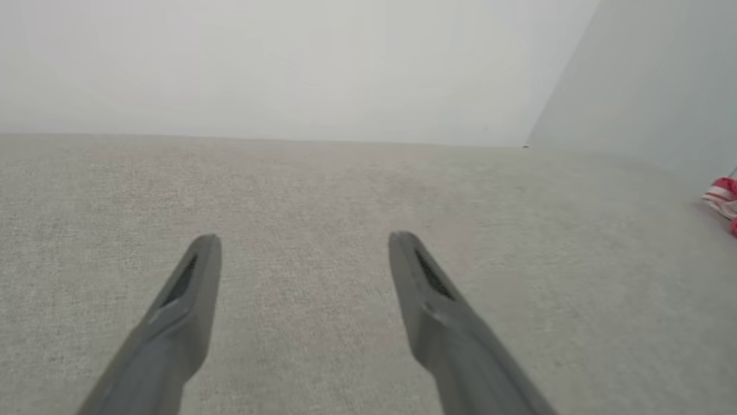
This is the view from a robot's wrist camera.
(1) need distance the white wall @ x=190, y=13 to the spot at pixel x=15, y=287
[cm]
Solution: roughly 34.9 centimeters
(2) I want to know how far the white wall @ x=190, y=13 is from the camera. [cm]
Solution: roughly 42.3 centimeters
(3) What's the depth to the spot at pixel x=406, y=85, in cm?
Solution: roughly 61.3 centimeters
